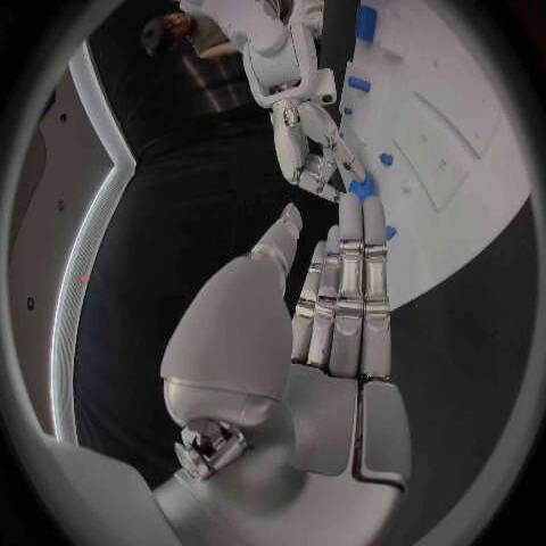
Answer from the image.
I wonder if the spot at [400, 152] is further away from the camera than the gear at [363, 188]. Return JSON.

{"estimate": false}

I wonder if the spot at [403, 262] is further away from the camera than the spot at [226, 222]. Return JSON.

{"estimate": false}

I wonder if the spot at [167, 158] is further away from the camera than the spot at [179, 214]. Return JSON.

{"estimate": true}

